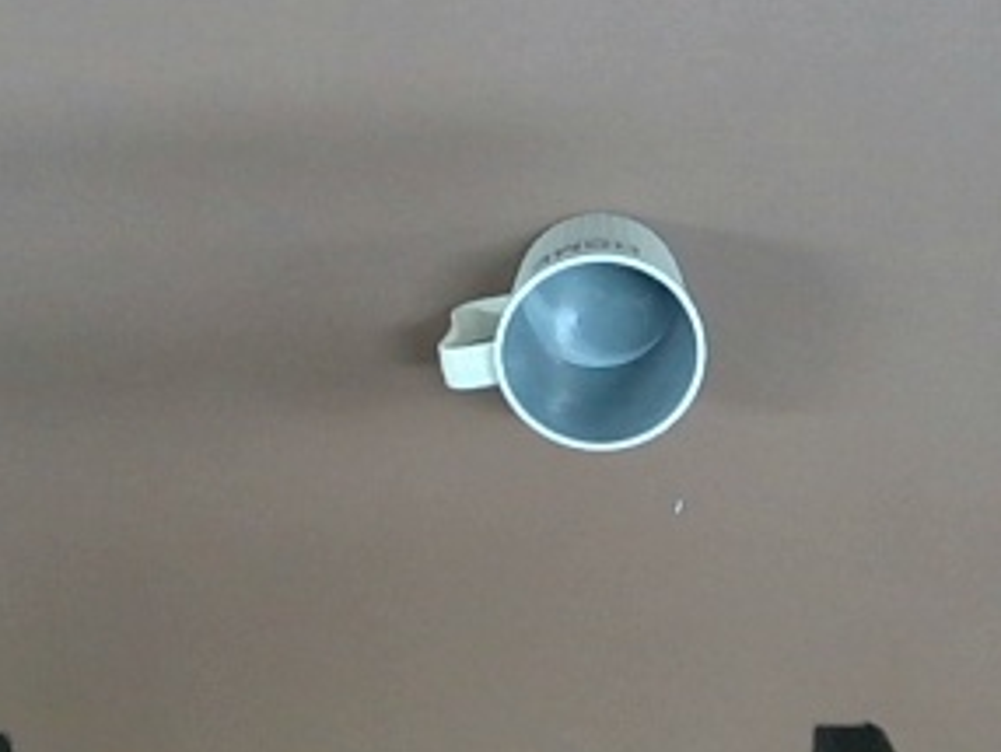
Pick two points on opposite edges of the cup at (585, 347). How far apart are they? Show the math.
True size ≈ 8.9 cm
Opposite edges: (520, 272), (660, 433)
Size in the image = √((660 - 520)² + (433 - 272)²) = 213 px
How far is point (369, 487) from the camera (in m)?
0.673
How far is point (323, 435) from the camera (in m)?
0.667
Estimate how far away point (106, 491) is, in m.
0.683
